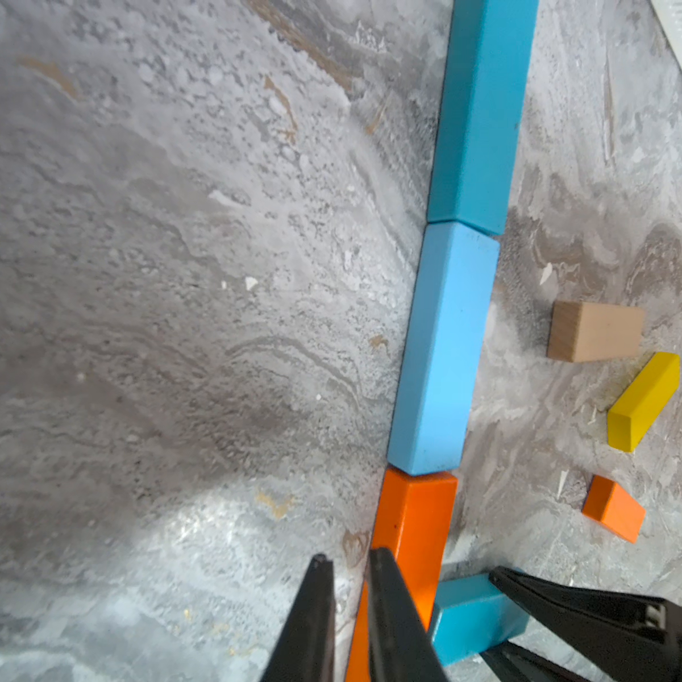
the yellow block @ (644, 402) L-R distance from jaws = right by 21 cm
the tan block @ (595, 331) from gripper fingertips = 18 cm
lens-to-yellow block @ (644, 402) distance = 27 cm
